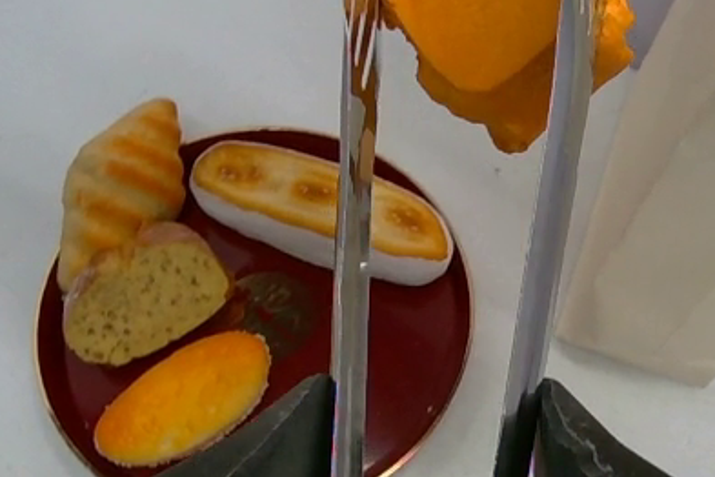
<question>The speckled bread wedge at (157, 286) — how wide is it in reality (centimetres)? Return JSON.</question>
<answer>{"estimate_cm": 7.1}</answer>
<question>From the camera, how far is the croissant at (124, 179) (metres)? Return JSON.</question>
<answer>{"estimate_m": 0.471}</answer>
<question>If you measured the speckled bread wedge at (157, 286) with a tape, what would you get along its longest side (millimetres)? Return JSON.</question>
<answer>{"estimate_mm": 108}</answer>
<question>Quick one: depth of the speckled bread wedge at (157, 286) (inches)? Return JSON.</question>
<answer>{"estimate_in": 18.9}</answer>
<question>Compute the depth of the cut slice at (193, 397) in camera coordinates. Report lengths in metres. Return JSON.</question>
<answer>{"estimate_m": 0.442}</answer>
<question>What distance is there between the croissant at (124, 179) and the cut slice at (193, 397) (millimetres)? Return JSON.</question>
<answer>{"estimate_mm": 155}</answer>
